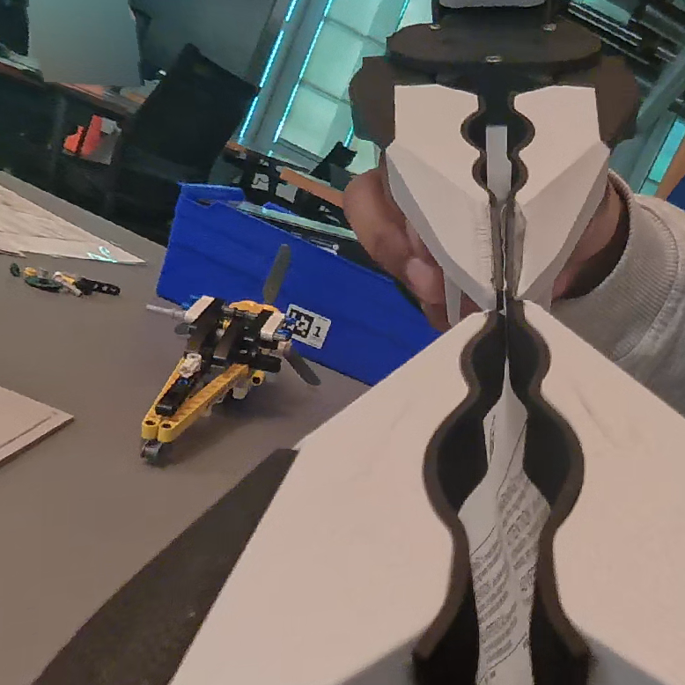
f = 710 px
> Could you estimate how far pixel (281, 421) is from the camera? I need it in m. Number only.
0.522
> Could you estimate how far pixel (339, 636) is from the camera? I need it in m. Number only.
0.071
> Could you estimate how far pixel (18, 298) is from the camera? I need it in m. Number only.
0.558
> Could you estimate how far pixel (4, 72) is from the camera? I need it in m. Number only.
2.695
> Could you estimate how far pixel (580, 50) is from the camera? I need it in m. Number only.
0.230
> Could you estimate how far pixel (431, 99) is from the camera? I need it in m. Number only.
0.215
